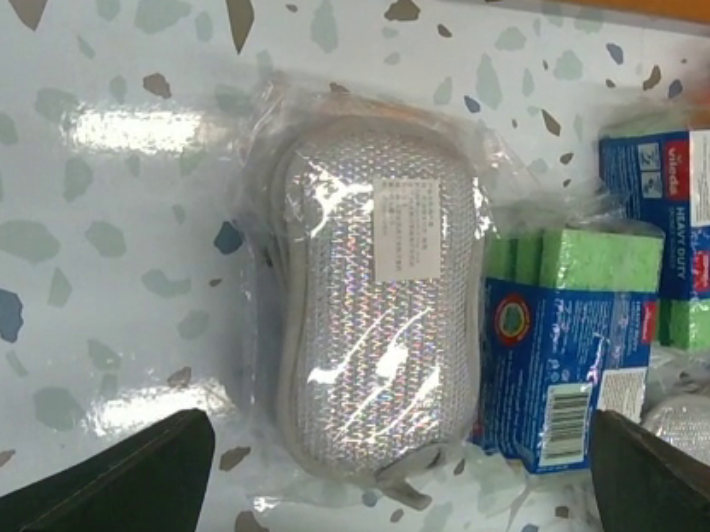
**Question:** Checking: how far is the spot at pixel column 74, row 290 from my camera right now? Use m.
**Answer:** 0.269m

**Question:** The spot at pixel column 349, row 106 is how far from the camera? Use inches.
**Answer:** 11.9in

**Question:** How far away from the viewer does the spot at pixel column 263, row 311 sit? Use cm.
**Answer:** 28.7cm

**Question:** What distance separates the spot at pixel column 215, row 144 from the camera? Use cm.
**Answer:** 28.8cm

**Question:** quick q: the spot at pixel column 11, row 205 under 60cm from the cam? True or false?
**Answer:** True

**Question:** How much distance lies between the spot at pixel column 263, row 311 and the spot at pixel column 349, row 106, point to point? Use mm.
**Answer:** 98mm

